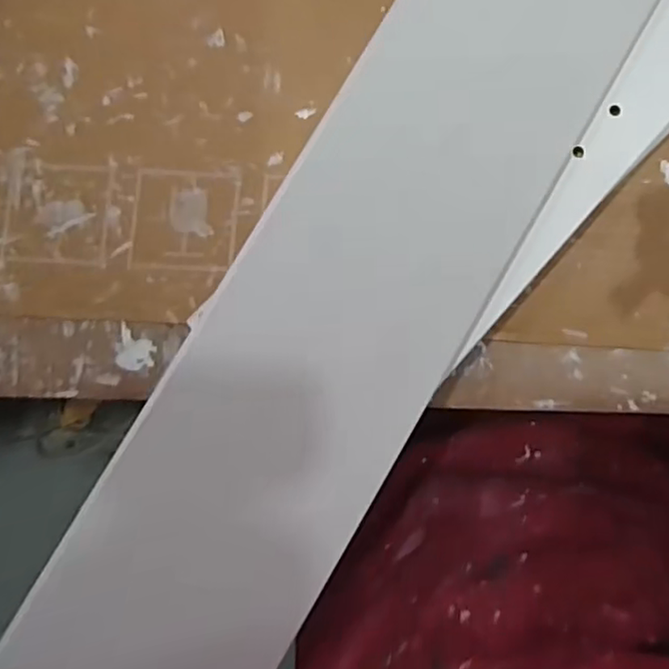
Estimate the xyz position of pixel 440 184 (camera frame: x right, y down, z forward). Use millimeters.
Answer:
(52, -73, 292)

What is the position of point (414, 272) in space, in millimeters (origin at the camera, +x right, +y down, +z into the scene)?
(41, -31, 302)

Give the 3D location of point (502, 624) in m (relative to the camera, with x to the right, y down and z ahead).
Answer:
(0.088, 0.139, 0.335)

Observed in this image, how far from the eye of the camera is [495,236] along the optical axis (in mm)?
310

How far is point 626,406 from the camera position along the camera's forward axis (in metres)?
0.35

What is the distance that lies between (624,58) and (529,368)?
0.19m

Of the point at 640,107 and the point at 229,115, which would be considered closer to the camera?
the point at 640,107

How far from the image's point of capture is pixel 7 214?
41.8cm

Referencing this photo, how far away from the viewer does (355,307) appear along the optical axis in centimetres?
29.9

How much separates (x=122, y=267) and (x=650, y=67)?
1.086ft

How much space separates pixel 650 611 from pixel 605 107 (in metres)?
0.26

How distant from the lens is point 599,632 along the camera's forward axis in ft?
1.04

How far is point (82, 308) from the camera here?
0.41m

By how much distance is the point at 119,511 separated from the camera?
31.5 cm

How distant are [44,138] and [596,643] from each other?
1.359ft

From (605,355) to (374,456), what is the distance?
0.468 feet

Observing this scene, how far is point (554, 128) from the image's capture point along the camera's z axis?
303mm

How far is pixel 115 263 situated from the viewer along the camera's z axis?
40.8 cm

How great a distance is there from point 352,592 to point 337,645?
2.7cm
